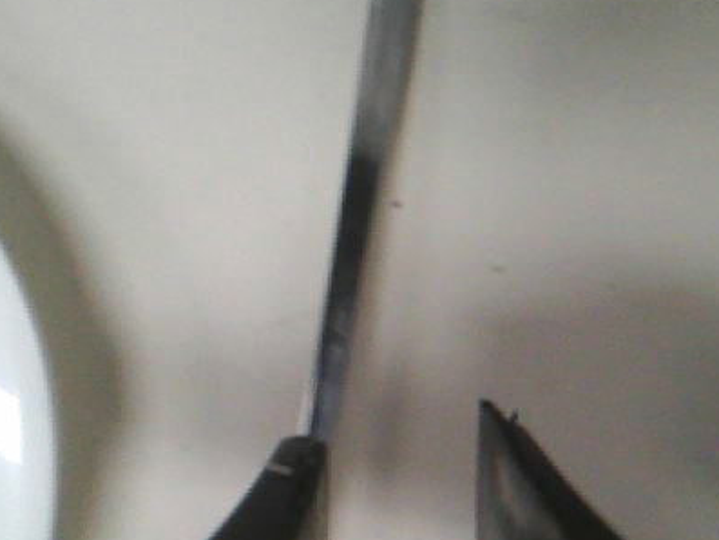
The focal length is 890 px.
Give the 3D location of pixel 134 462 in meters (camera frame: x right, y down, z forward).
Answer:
(-0.046, 0.040, 0.187)

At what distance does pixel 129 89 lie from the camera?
18.6 cm

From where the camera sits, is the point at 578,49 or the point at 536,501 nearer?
the point at 536,501

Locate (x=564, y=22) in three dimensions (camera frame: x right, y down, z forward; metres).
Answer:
(0.041, -0.050, 0.178)

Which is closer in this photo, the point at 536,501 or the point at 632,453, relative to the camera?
the point at 536,501

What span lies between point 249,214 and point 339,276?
0.02 m

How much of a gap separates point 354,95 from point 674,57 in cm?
6.5

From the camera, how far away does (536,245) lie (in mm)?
180

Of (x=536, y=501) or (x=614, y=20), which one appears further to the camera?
(x=614, y=20)

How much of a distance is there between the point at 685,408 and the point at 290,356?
3.17 inches

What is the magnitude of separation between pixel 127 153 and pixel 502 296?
0.08 metres

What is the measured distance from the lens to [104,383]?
187 mm

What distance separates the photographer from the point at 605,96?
0.18 metres

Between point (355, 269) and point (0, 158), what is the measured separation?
7.7 centimetres

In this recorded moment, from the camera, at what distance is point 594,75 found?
17.8 cm

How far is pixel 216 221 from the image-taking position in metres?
0.18

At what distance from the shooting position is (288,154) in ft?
0.60

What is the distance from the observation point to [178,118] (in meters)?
0.18

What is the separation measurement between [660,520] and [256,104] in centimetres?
11.8

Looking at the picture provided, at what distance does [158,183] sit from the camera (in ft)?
0.61

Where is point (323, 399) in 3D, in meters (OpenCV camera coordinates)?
(-0.007, 0.027, 0.184)
